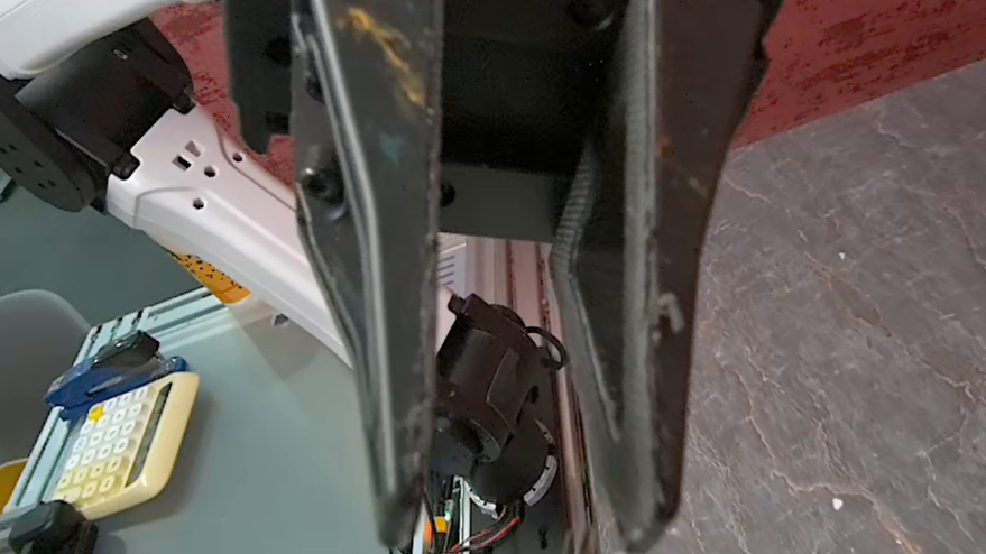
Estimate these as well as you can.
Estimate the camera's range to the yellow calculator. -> 695 mm
